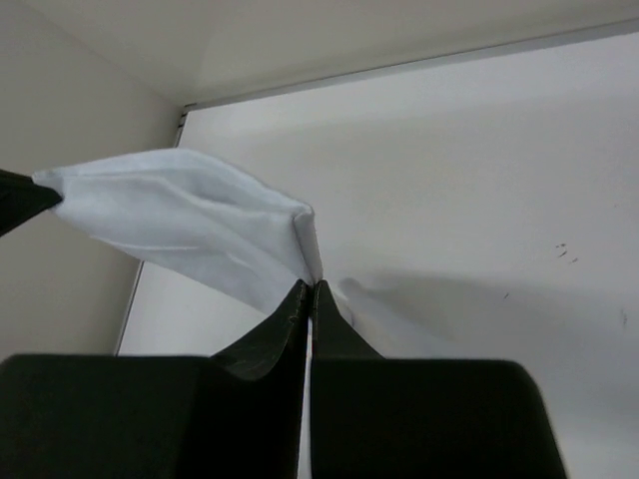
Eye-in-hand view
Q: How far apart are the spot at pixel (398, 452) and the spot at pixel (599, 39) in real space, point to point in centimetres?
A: 67 cm
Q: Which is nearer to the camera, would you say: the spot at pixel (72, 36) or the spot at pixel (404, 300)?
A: The spot at pixel (404, 300)
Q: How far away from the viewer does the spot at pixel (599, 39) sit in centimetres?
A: 52 cm
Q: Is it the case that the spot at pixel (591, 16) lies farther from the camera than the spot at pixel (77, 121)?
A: No
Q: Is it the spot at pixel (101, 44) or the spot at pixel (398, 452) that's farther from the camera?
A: The spot at pixel (101, 44)
